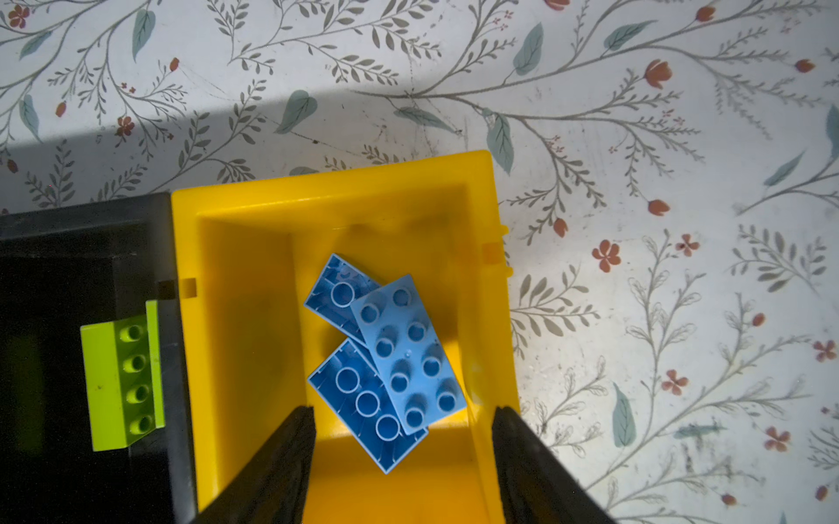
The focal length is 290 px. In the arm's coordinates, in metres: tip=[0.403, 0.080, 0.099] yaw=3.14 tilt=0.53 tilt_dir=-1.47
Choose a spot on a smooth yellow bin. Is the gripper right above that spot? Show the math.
Smooth yellow bin: pixel (258, 279)
Spot straight below the gripper: (413, 380)
Error right in the picture ~ -0.076 m
Error up in the picture ~ 0.043 m
Picture right, in the arm's axes = (cos(yaw), sin(yaw)) = (cos(3.14), sin(3.14)) = (-1.000, 0.002)
Picture up, in the arm's axes = (-sin(yaw), cos(yaw)) = (-0.002, -1.000)
Move = error right * picture right + error up * picture up = -0.076 * (-1.000, 0.002) + 0.043 * (-0.002, -1.000) = (0.076, -0.043) m
Goal = tip + move = (0.403, 0.080) + (0.076, -0.043) = (0.479, 0.037) m
Distance to move = sqrt(0.076**2 + (-0.043)**2) = 0.087 m
Lined up (within 0.02 m)? 0.087 >= 0.02, so no
